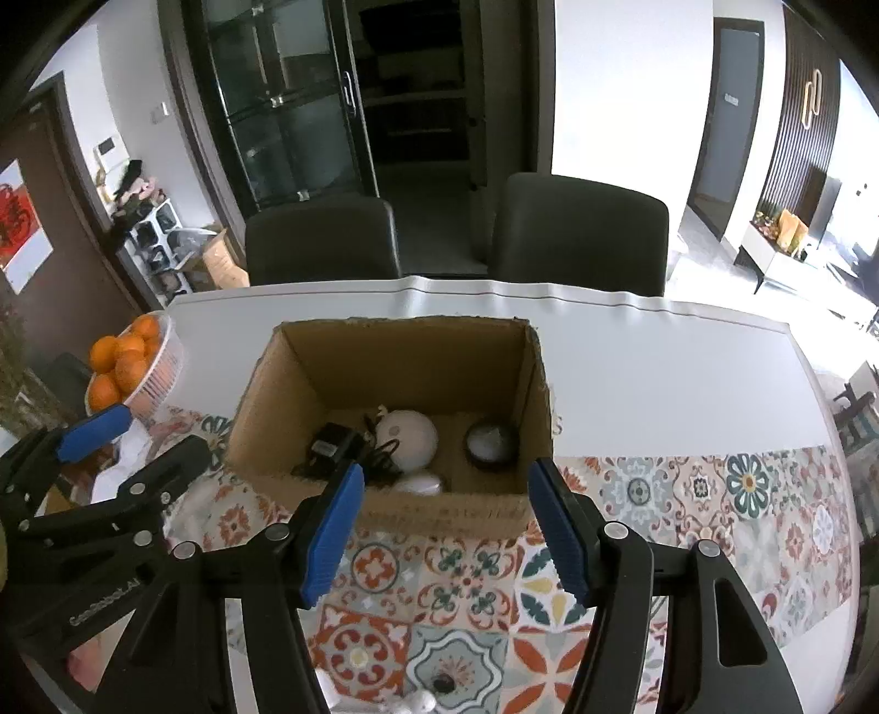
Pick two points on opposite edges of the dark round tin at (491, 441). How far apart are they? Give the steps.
Physical span ≈ 5.2 cm
Opposite edges: (488, 471), (494, 420)
Span in pixels = √((494 - 488)² + (471 - 420)²) = 51 px
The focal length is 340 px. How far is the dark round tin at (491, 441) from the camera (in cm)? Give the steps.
Depth = focal length × physical span / span in pixels = 340 × 5.2 / 51 = 34.7 cm
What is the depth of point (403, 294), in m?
0.529
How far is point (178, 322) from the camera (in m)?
0.577
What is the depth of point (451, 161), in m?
2.630
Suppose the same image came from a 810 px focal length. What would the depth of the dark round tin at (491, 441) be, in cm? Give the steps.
Depth = focal length × physical span / span in pixels = 810 × 5.2 / 51 = 82.6 cm
